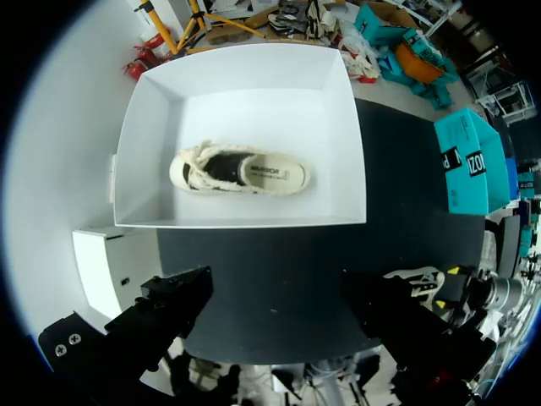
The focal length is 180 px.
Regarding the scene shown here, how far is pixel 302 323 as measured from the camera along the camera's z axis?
34.7 cm

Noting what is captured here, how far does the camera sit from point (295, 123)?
34.3cm

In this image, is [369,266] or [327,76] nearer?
[327,76]

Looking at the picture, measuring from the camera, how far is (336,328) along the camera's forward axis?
13.69 inches

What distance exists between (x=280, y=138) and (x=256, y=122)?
0.062m

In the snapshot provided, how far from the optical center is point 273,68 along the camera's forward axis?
0.900 ft

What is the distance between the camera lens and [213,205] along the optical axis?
0.343 meters

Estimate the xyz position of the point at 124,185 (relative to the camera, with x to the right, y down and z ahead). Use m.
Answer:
(-0.271, -0.040, 0.234)

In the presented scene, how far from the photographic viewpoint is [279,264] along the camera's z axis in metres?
0.345

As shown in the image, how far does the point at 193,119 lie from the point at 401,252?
58.5 centimetres

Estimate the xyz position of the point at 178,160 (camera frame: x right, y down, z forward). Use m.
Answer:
(-0.178, -0.087, 0.286)

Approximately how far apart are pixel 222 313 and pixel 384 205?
438 millimetres

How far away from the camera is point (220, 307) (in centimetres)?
34.5

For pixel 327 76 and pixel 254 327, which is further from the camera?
pixel 254 327

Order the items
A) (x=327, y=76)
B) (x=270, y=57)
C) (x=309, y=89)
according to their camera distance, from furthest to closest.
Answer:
(x=309, y=89), (x=327, y=76), (x=270, y=57)

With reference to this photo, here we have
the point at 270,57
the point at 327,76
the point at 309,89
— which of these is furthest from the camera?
the point at 309,89

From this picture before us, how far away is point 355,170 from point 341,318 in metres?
0.341

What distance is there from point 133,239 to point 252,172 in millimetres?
755

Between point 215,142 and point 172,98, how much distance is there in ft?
0.610

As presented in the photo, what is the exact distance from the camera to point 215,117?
1.118 ft

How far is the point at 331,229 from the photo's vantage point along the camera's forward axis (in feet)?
1.136

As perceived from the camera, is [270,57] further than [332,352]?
No

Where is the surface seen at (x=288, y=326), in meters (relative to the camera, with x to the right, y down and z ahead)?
(0.030, 0.272, 0.347)
